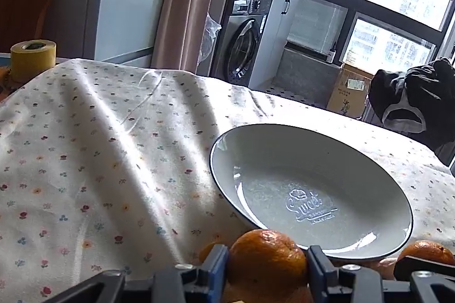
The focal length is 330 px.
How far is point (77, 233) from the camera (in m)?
0.221
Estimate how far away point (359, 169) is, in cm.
37.5
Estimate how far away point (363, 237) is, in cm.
30.4
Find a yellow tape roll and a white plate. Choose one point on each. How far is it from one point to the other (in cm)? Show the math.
Yellow tape roll: at (33, 60), depth ≈ 38.2 cm
White plate: at (268, 162), depth ≈ 35.7 cm
Offset across the image ≈ 38.5 cm
Depth offset = 38.2 − 35.7 = 2.5 cm
Distance = √(offset across the image² + depth offset²) = √(38.5² + 2.5²) = 38.6 cm
